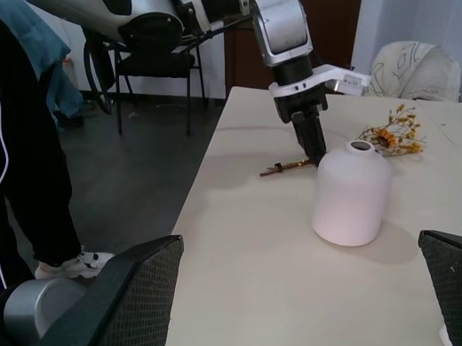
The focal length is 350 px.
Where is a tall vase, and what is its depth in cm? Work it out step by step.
Position in the image: (354, 175)
Opposite edges: (344, 245), (359, 141)
Apparent size = sqrt((359 - 344)^2 + (245 - 141)^2) = 105 px
Physical size: about 10.0 cm
Distance from the camera = focal length * physical size / apparent size = 350 * 10.0 / 105 = 33.3 cm
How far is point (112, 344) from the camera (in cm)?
6.0
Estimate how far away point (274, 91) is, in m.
0.397
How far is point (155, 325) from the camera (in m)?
0.079
